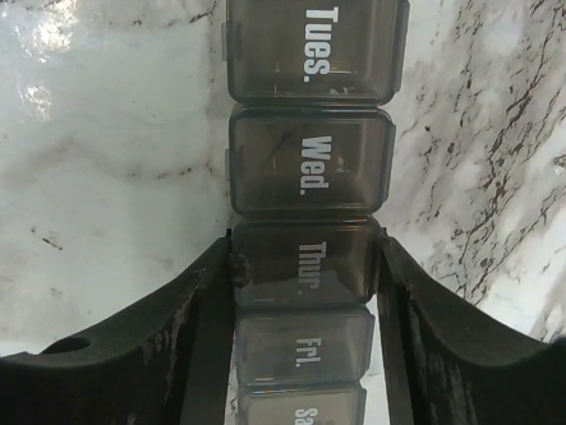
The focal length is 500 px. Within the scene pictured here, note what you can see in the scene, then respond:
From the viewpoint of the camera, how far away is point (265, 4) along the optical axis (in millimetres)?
102

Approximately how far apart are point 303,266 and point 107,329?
0.056 metres

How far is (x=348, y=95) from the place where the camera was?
11.2 cm

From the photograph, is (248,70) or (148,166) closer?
(248,70)

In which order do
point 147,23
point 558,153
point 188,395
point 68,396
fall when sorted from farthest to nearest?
point 558,153 → point 147,23 → point 188,395 → point 68,396

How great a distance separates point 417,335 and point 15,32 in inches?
4.58

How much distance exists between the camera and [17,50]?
127mm

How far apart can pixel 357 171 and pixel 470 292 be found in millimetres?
77

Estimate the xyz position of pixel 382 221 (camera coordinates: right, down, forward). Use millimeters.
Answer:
(31, 3, 155)

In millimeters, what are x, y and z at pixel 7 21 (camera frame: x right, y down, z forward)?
(-66, -46, 124)

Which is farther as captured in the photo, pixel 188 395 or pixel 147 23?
pixel 147 23

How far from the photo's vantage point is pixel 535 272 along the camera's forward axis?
0.550 feet

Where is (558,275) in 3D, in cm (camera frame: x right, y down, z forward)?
(9.7, 2.2, 16.9)

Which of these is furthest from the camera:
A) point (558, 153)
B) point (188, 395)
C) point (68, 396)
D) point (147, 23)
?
point (558, 153)

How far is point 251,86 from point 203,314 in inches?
1.95

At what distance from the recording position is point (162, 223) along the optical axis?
5.94 inches

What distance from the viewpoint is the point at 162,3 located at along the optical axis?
12.3cm

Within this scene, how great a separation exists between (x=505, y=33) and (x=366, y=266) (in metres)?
0.074

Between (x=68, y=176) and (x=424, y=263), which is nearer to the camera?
(x=68, y=176)

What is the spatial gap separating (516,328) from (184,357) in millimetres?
135

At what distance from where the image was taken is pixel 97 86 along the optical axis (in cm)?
13.2

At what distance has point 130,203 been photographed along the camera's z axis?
148 mm

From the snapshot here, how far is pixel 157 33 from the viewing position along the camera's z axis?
0.127 m
